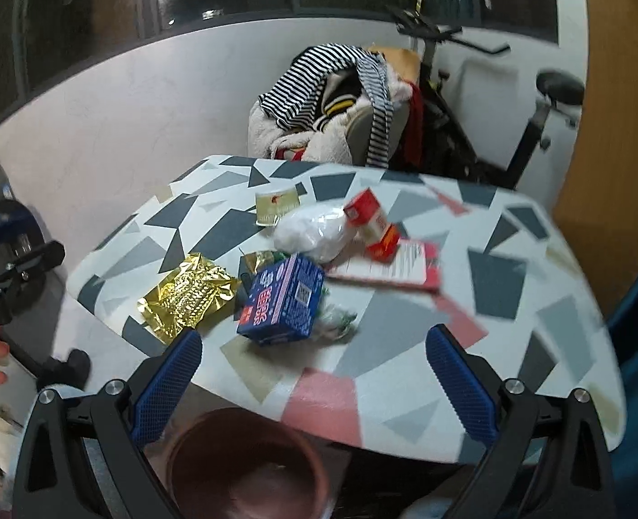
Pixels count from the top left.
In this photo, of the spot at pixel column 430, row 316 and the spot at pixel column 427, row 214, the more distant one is the spot at pixel column 427, row 214.
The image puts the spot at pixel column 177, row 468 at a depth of 32.3 centimeters.
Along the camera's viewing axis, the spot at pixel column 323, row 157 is 81.0 centimeters out.
